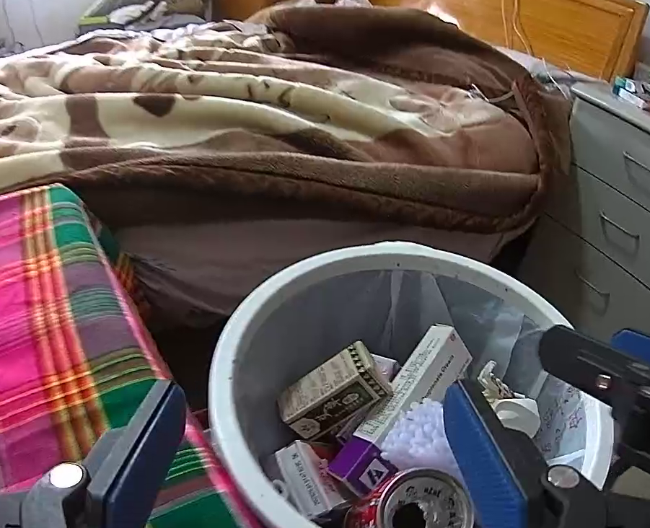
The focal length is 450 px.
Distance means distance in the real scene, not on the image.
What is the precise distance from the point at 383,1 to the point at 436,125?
1250 mm

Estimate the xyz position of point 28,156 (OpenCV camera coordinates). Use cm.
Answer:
(-40.1, -14.8, 49.5)

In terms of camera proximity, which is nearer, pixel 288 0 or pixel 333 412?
pixel 333 412

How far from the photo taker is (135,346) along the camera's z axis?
241 mm

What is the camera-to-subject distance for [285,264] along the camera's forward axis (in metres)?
0.561

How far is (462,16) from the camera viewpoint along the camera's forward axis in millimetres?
1353

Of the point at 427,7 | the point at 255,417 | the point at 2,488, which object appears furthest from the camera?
the point at 427,7

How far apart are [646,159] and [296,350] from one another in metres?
0.761

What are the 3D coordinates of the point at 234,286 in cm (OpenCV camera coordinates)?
(-11.1, 2.7, 53.5)

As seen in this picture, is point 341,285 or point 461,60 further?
point 461,60

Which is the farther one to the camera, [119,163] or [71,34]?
[71,34]

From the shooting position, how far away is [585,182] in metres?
0.799

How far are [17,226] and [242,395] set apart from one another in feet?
0.852

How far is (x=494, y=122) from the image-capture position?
763 millimetres

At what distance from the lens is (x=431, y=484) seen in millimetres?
188

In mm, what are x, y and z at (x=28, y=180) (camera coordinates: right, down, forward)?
(-377, -108, 470)

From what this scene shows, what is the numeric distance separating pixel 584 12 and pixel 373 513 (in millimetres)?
1343

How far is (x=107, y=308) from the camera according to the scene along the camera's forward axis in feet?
0.862

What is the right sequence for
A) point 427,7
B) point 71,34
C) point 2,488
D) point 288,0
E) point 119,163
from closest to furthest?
point 2,488 → point 119,163 → point 427,7 → point 288,0 → point 71,34

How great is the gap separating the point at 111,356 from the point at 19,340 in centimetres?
7.0

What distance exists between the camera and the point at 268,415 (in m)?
0.281

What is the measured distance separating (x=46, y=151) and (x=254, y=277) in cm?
35.1

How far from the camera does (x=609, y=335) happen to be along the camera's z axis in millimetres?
829
